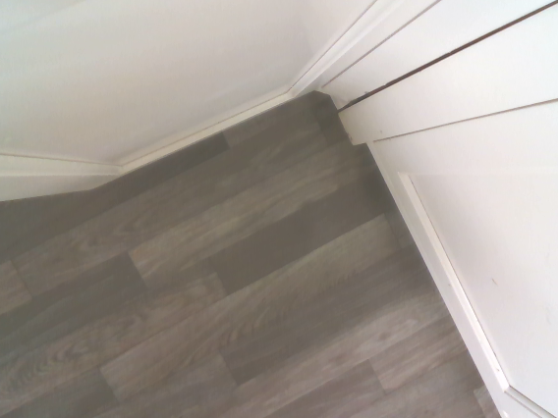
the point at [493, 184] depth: 0.545m
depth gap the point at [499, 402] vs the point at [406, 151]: 0.159m
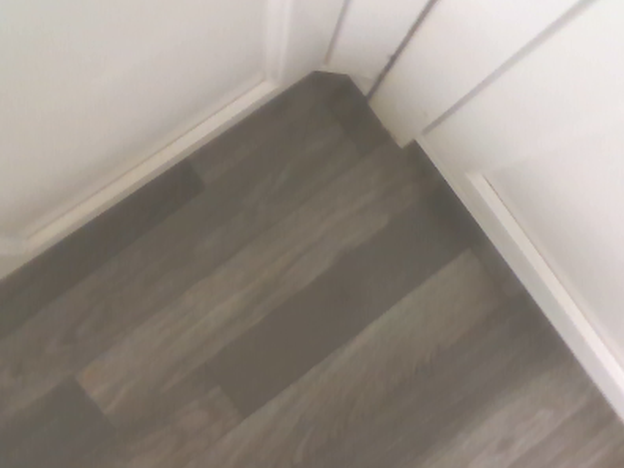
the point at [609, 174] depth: 0.530m
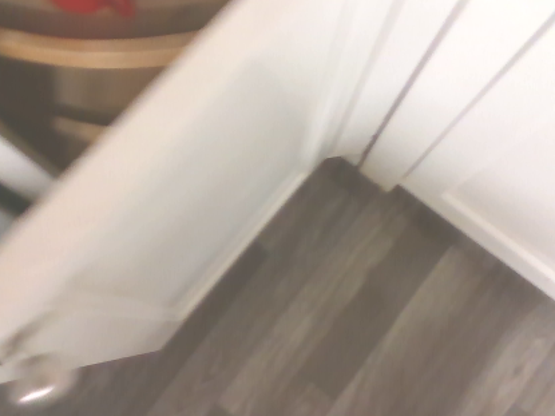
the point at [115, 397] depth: 1.091m
